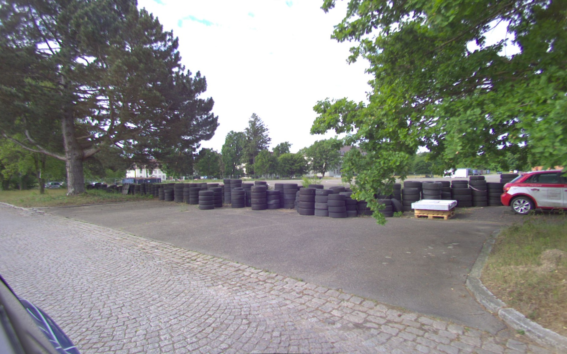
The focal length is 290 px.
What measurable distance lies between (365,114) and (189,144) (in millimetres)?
17406

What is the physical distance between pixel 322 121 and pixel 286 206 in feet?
24.9

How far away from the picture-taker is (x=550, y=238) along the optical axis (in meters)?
5.52

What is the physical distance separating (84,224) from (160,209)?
490cm

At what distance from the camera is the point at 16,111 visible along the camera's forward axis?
14.5 m

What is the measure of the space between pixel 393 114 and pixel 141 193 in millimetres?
25956

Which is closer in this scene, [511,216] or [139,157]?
[511,216]

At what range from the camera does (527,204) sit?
9.65 m

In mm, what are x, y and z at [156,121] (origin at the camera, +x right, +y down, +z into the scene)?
(-8397, -3638, 20195)

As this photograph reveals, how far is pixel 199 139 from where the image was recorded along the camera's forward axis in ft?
71.9

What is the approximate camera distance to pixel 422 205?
381 inches

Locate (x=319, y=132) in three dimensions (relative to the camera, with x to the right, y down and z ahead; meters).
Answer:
(0.78, -0.81, 5.69)

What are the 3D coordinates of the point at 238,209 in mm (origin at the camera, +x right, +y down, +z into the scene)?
(-1890, 1522, 13650)

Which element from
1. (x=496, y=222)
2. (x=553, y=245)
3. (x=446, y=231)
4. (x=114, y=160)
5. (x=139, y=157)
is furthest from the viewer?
(x=139, y=157)

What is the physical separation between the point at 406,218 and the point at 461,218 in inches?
67.5

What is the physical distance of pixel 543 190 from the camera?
30.8 ft

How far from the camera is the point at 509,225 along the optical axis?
324 inches

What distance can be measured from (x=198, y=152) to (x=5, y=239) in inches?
633

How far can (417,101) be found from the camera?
452 cm

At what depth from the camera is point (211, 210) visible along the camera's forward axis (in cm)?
1322

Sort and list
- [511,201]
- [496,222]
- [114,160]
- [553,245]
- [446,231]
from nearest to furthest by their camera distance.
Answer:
[553,245], [446,231], [496,222], [511,201], [114,160]

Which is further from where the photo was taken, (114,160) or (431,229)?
(114,160)
